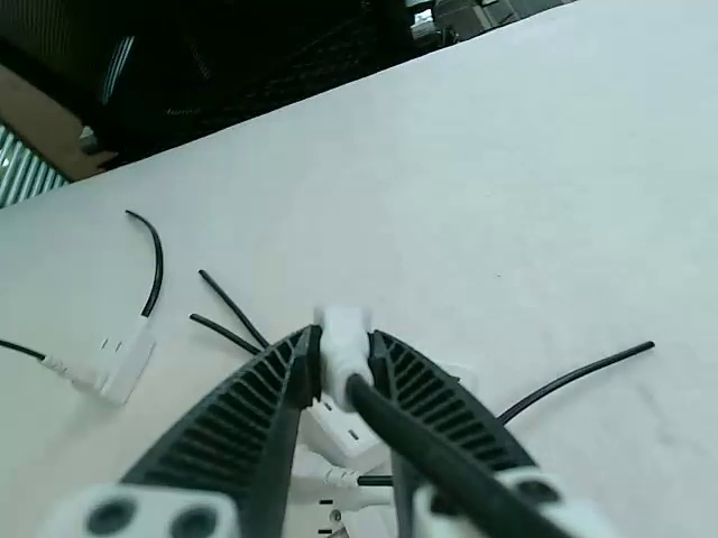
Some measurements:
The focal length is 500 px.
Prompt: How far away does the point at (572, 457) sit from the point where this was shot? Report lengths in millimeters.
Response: approximately 228 millimeters

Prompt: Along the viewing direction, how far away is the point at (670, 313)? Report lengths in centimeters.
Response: approximately 24.9 centimeters

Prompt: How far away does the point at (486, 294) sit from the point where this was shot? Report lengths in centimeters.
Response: approximately 28.2 centimeters

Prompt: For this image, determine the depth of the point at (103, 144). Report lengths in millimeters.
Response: approximately 719 millimeters

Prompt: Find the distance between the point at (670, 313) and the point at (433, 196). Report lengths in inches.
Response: approximately 5.9 inches

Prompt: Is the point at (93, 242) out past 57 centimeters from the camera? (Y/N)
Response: N

